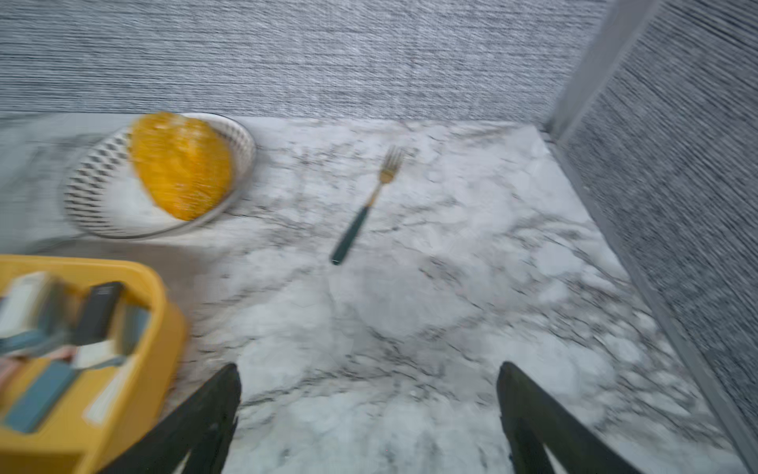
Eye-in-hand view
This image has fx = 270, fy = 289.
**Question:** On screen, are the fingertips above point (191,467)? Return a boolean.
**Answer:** true

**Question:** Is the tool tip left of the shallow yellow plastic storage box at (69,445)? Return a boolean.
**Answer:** false

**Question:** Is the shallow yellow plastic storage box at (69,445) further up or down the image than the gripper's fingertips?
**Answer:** down

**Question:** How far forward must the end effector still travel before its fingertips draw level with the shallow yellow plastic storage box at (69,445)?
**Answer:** 0.046 meters

